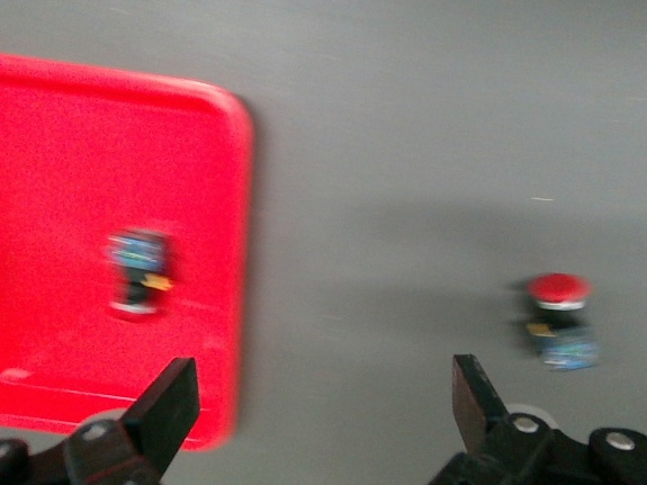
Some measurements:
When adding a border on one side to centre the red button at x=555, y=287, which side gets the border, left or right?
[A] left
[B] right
B
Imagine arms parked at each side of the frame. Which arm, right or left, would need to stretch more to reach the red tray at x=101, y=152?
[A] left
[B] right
B
